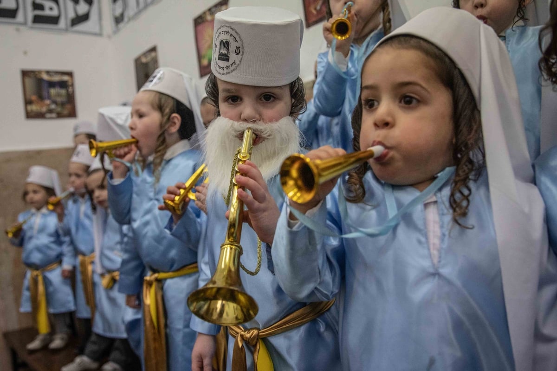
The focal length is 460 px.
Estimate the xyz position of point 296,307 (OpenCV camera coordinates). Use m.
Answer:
(0.05, 0.33, 1.26)

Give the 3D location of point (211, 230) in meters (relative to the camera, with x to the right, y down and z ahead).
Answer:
(-0.22, 0.15, 1.48)

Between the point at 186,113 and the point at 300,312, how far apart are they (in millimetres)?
1205

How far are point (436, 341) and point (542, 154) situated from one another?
1.65 ft

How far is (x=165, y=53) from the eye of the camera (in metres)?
3.29

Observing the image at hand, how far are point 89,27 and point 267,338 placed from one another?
4959 millimetres

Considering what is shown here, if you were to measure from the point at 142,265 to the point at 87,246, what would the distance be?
6.63 ft

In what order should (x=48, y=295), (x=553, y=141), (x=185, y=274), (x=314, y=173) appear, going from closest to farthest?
(x=314, y=173), (x=553, y=141), (x=185, y=274), (x=48, y=295)

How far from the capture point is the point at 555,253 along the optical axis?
0.96 metres

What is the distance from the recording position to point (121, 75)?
4.71 meters

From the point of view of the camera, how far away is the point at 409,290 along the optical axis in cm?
95

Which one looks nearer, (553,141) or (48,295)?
(553,141)

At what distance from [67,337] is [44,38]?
10.6 ft

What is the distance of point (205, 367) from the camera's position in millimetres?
1498

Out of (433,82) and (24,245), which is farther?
(24,245)

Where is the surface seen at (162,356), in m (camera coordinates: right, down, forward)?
(-0.50, 0.74, 1.98)

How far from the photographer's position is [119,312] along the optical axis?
3.42m

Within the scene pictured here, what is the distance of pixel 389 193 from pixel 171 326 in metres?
1.36

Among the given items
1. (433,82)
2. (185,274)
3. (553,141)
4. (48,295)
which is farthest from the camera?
(48,295)

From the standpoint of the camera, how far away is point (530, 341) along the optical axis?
2.93 feet

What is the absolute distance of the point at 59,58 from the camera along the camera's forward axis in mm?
5129

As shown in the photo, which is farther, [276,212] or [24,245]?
[24,245]

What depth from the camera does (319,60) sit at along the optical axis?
1.95m
